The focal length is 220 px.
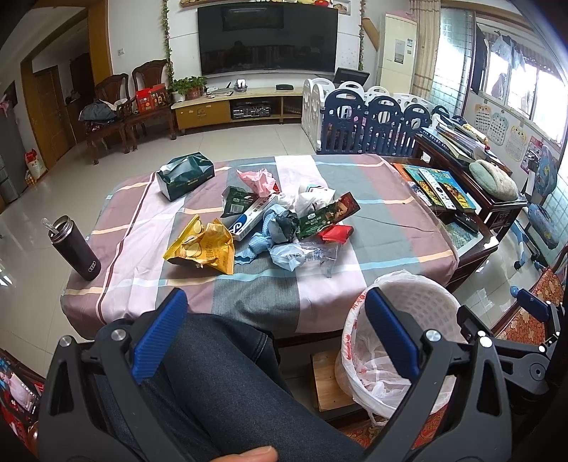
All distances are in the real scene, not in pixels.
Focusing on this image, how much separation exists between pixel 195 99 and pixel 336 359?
2.606 meters

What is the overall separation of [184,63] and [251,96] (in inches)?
40.96

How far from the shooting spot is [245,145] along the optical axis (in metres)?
1.965

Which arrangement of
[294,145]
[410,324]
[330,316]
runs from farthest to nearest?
[294,145] → [330,316] → [410,324]

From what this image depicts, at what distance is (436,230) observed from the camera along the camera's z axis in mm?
472

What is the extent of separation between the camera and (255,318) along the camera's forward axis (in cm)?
35.8

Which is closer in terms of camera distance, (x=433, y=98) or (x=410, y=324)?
(x=410, y=324)

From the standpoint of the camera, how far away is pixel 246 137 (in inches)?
83.19

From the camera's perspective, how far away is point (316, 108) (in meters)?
1.642

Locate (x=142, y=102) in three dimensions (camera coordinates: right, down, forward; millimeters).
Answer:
(-1467, -1394, 1803)

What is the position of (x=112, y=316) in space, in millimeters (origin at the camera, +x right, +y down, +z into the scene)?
(-326, 176, 323)

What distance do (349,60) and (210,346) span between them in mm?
3227

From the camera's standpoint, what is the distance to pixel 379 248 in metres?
0.443

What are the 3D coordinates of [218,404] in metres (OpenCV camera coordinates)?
(-0.064, 0.199, 0.182)

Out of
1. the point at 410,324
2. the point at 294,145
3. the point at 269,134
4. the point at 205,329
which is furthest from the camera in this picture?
the point at 269,134

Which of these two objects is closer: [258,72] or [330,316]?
[330,316]

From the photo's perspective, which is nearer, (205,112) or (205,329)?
(205,329)

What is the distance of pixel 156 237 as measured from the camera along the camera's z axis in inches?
18.42

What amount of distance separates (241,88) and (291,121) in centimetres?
72.1

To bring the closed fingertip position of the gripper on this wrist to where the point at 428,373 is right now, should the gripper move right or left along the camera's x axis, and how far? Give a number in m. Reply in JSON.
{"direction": "right", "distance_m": 0.051}

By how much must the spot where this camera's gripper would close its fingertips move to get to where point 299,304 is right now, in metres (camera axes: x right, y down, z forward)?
(0.043, 0.097, 0.233)

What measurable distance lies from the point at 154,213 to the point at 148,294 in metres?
0.255

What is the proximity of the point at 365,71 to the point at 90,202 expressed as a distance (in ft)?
11.914

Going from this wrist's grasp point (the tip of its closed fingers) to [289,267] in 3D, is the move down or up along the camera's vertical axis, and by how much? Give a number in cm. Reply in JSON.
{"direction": "down", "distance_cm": 3.0}

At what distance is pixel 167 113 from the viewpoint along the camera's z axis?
1969 millimetres

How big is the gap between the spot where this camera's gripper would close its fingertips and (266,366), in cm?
24.7

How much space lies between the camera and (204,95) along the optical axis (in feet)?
6.882
